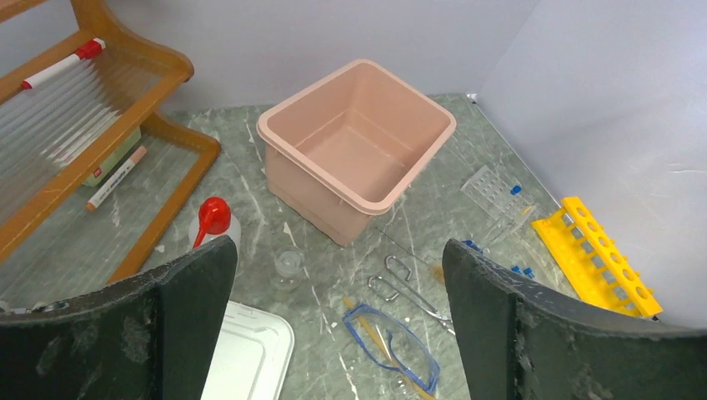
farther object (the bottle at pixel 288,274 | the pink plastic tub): the pink plastic tub
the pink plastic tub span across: 21.3 centimeters
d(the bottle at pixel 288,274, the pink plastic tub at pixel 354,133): 37.9 centimeters
